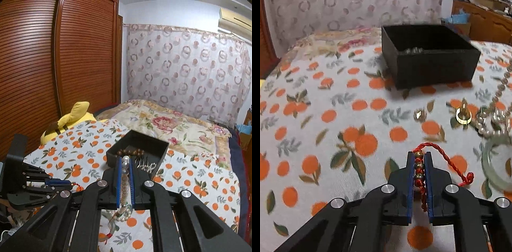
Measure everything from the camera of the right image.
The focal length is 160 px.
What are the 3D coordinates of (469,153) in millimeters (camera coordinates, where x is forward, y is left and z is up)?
(155, -87, -30)

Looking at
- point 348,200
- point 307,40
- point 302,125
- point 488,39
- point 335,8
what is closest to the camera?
point 348,200

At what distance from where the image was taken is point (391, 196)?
77 mm

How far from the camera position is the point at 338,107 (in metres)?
0.209

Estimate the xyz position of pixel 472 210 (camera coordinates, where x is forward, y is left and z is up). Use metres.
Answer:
(0.058, -0.036, -0.038)

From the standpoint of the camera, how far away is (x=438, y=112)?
194mm

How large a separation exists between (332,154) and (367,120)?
0.185ft

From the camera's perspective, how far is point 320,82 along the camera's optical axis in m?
0.250

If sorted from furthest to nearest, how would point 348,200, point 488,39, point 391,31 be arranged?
1. point 488,39
2. point 391,31
3. point 348,200

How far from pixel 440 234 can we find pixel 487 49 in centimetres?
42.3

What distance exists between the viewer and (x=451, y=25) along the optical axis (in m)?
1.294

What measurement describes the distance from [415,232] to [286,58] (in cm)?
118.1

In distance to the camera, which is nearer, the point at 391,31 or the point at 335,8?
the point at 391,31

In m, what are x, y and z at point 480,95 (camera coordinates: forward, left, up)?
(0.210, -0.139, 0.044)

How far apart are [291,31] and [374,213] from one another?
227.6cm

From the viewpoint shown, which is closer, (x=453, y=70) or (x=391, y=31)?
(x=453, y=70)

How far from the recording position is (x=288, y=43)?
1.668 metres

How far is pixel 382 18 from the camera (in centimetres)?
174.5

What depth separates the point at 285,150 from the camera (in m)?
0.171

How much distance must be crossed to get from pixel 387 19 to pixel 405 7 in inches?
11.25

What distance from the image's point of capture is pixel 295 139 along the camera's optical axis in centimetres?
18.0

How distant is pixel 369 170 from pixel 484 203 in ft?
0.358

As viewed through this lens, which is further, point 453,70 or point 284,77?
point 284,77
